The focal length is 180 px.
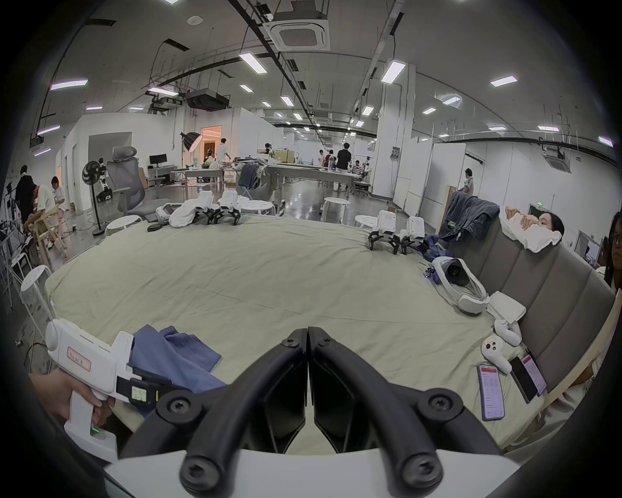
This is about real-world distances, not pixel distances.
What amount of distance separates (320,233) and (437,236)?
668mm

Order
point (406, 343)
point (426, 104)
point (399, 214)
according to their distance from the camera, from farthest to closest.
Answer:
point (426, 104)
point (399, 214)
point (406, 343)

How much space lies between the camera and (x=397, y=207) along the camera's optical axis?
4.70 m

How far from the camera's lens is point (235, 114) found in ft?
17.69

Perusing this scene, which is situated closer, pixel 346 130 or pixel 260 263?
pixel 260 263

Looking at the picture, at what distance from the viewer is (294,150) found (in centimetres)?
659.6

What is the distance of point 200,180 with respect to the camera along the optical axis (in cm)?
528.3

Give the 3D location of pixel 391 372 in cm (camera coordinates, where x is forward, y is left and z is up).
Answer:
(29.8, -16.2, -24.9)

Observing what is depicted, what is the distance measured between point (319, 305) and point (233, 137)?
7433 millimetres

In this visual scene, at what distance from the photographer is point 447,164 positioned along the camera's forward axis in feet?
8.35

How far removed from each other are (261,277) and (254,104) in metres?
8.33

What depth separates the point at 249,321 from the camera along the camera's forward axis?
0.39 meters

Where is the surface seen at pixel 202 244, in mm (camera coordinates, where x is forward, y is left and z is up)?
(703, 465, 22)

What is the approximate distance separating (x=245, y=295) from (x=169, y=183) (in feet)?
24.68

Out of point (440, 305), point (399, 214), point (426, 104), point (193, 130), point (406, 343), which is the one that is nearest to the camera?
point (406, 343)

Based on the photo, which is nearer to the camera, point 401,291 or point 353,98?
point 401,291

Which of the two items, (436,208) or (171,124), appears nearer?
(436,208)

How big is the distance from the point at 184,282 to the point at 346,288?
50.1 centimetres

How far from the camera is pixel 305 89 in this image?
556.1 centimetres

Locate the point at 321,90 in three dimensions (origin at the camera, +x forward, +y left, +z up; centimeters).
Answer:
(561.4, -39.7, 637.9)

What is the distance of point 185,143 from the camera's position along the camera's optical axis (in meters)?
5.02

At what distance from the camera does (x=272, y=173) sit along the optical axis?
2302mm

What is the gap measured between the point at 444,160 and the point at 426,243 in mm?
3099
